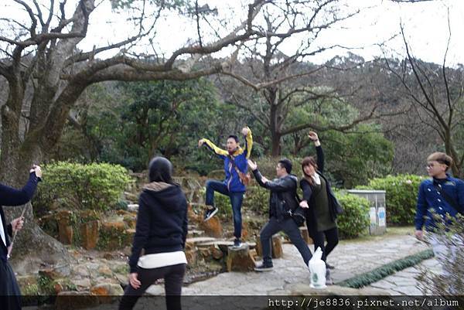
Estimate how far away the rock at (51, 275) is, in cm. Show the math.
Edges: (38, 272), (62, 276)
True span ≈ 31.4 cm
Apparent span = √((62 - 38)² + (276 - 272)²) = 24 px
Focal length ≈ 420 px
Depth = focal length × true span / apparent span = 420 × 31.4 / 24 = 549.5 cm
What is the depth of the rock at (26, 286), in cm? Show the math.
Edges: (18, 283), (37, 283)
True span ≈ 25.2 cm
Apparent span = 37 - 18 = 19 px
Depth = focal length × true span / apparent span = 420 × 25.2 / 19 = 557.1 cm
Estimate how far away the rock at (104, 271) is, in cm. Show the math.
Edges: (98, 269), (113, 273)
True span ≈ 22.2 cm
Apparent span = √((113 - 98)² + (273 - 269)²) = 16 px
Depth = focal length × true span / apparent span = 420 × 22.2 / 16 = 582.8 cm
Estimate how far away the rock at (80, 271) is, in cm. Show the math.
Edges: (73, 272), (88, 272)
True span ≈ 21.5 cm
Apparent span = 88 - 73 = 15 px
Depth = focal length × true span / apparent span = 420 × 21.5 / 15 = 602.0 cm
